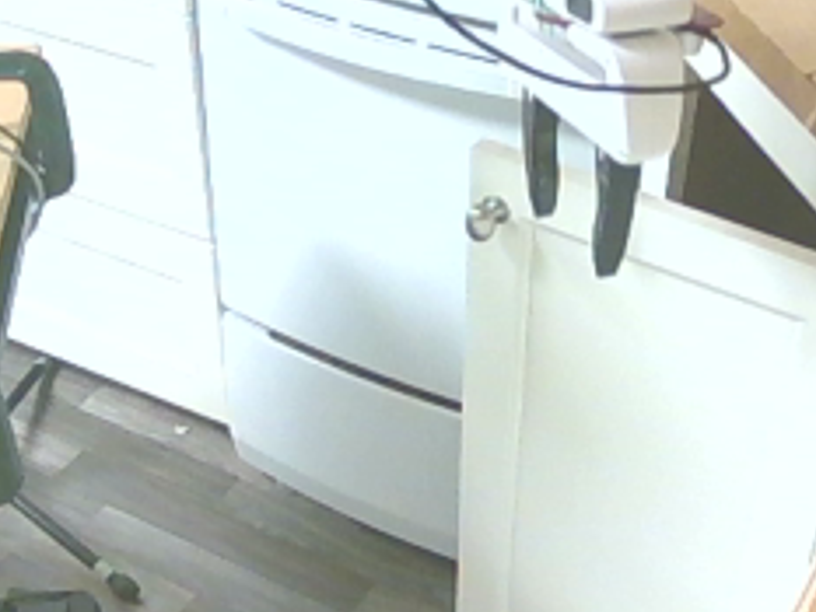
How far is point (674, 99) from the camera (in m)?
0.829
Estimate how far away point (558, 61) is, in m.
0.898
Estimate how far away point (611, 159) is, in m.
0.874
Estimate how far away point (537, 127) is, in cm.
96.3
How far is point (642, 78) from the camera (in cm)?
81.5
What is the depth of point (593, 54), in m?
0.858
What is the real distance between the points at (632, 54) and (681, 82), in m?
0.038
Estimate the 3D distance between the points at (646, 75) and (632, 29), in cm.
2.8
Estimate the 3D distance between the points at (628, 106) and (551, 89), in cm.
10.6
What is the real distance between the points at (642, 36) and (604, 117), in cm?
6.1
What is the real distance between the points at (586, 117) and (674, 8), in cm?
9.6
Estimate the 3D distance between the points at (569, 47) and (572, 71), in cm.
1.7
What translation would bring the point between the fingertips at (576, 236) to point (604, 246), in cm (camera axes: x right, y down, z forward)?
1.5, 1.0, -4.9
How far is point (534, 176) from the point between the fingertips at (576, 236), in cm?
5.5
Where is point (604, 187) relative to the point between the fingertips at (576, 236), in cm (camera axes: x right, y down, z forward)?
1.3, -2.8, -7.7
